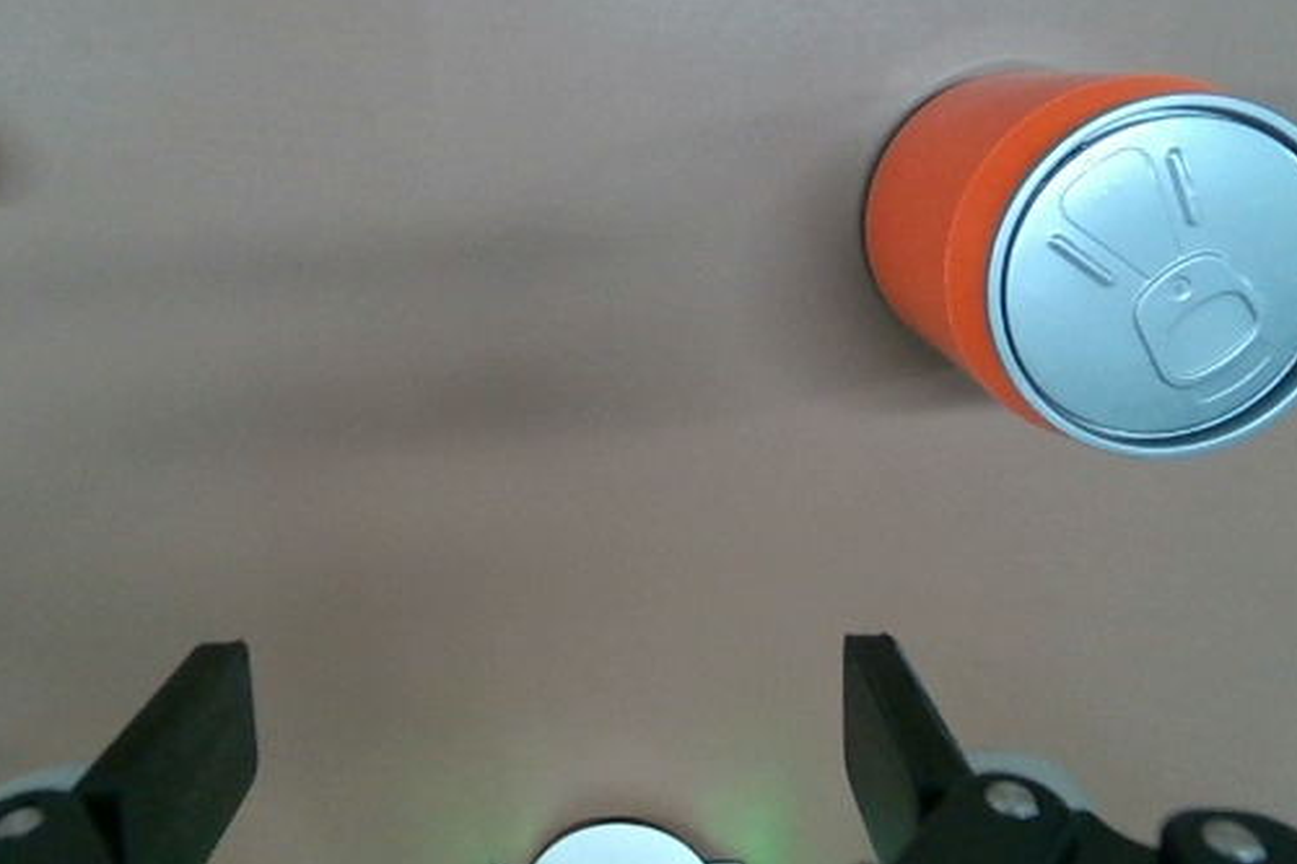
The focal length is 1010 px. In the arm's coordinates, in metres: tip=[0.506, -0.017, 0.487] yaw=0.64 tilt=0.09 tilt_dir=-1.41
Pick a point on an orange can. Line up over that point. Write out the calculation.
Orange can: pixel (1132, 250)
Where the gripper would land: (623, 228)
Error right in the image ≈ 0.227 m
Error up in the image ≈ 0.017 m (measured parallel to the ground, though from here the point appears below the landing spot)
Image right, in the arm's axes = (cos(yaw), sin(yaw)) = (cos(0.64), sin(0.64)) = (0.802, 0.597)
Image up, in the arm's axes = (-sin(yaw), cos(yaw)) = (-0.597, 0.802)
Move = error right × image right + error up × image up = 0.227 × (0.802, 0.597) + 0.017 × (-0.597, 0.802) = (0.172, 0.149) m
Target = tip + move = (0.506, -0.017) + (0.172, 0.149) = (0.678, 0.132) m
Length of the move = √(0.172² + 0.149²) = 0.228 m
Lined up before the move (within 0.02 m)? 0.228 ≥ 0.02, so no
